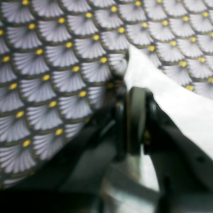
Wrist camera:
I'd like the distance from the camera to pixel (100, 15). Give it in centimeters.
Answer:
Its depth is about 18.2 centimeters.
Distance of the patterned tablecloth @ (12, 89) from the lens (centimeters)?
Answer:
Maybe 16.5 centimeters.
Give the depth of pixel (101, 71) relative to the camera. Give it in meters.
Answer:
About 0.170 meters from the camera.
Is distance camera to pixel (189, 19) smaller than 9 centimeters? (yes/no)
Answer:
No.
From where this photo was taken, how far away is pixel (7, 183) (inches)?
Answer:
About 5.9 inches from the camera.
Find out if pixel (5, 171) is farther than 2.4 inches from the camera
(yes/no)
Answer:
Yes.
